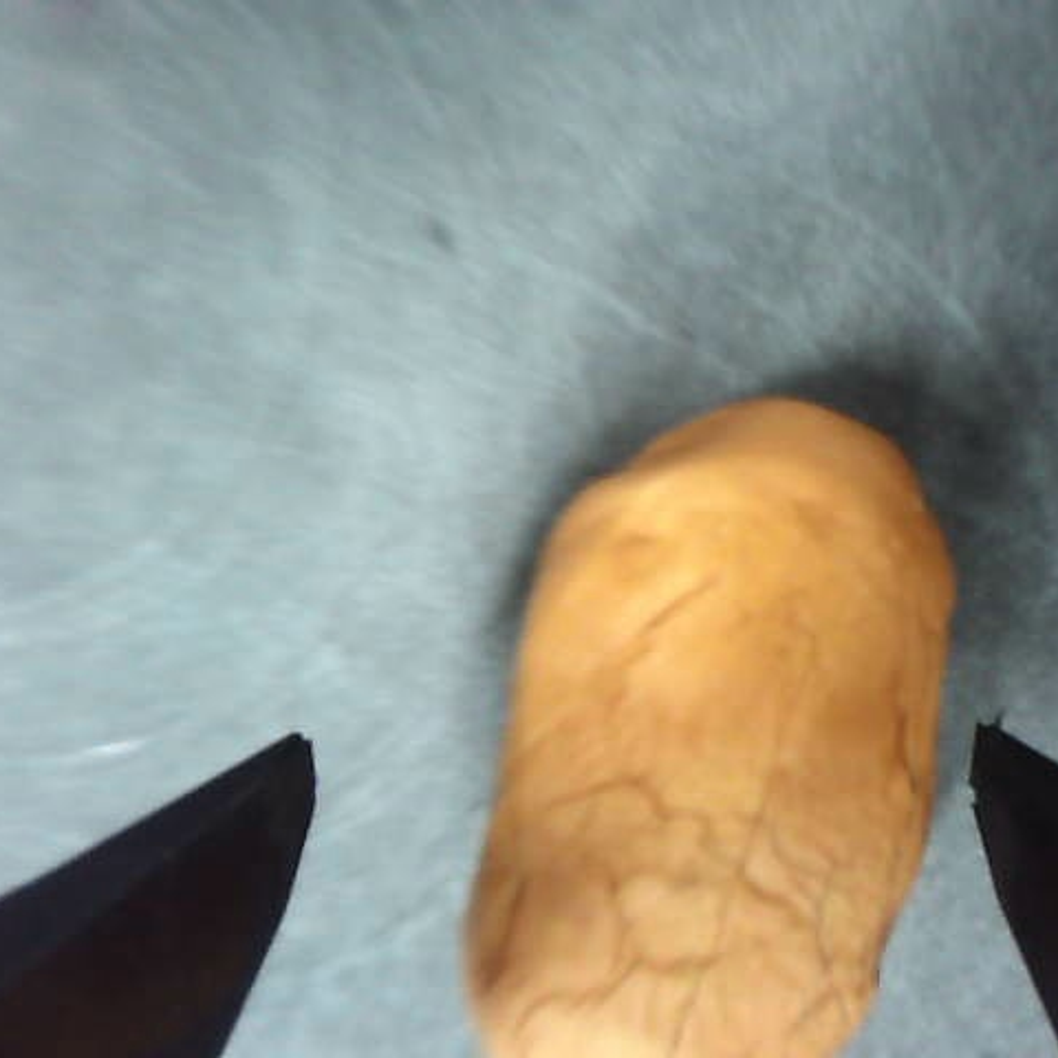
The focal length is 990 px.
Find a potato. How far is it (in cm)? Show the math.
Location: (721, 739)
Edges: (512, 703), (936, 785)
Apparent span = √((936 − 512)² + (785 − 703)²) = 432 px
Actual span ≈ 4.6 cm
Distance = focal length × actual span ÷ apparent span = 990 × 4.6 ÷ 432 = 10.5 cm
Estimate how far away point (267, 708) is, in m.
0.161
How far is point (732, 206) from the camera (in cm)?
14.0
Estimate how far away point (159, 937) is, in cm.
9.1
